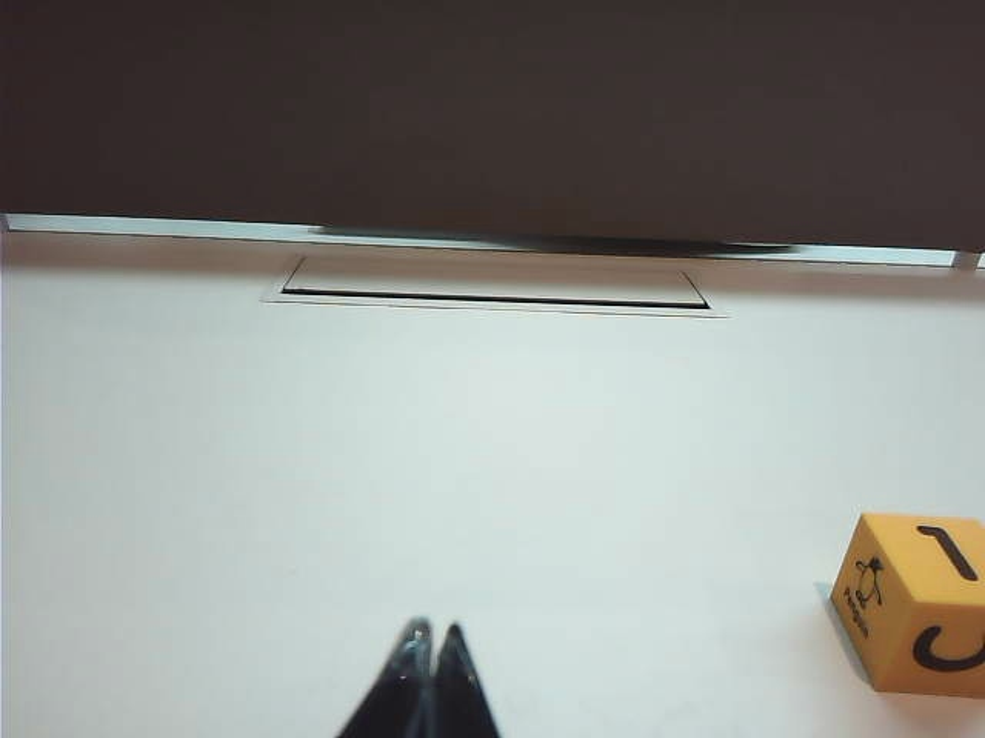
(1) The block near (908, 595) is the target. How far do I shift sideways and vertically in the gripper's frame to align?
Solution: Right by 15.9 centimetres; down by 12.2 centimetres.
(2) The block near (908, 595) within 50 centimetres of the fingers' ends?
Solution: Yes.
